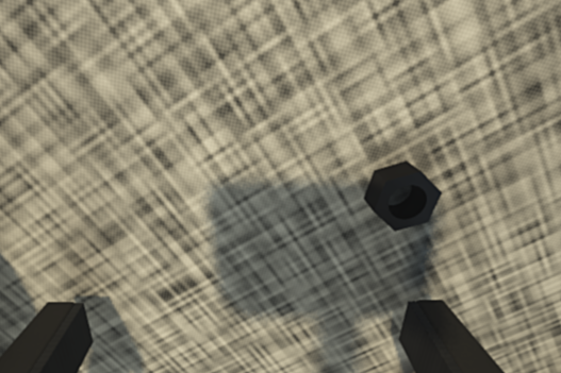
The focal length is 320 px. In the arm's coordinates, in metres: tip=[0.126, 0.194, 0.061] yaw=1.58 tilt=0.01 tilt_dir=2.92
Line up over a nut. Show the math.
Nut: at (409, 207)
Spot straight below the gripper: (247, 297)
Offset right in the picture: about 0.046 m
Offset up in the picture: about 0.037 m
Picture right, in the arm's axes = (cos(yaw), sin(yaw)) = (cos(1.58), sin(1.58)) = (-0.009, 1.000)
Picture up, in the arm's axes = (-sin(yaw), cos(yaw)) = (-1.000, -0.009)
Move = offset right * picture right + offset up * picture up = 0.046 * (-0.009, 1.000) + 0.037 * (-1.000, -0.009) = (-0.037, 0.046) m
Goal = tip + move = (0.126, 0.194) + (-0.037, 0.046) = (0.089, 0.240) m
Distance to move = sqrt((-0.037)^2 + 0.046^2) = 0.059 m
Already lined up (within 0.02 m)? 0.059 >= 0.02, so no
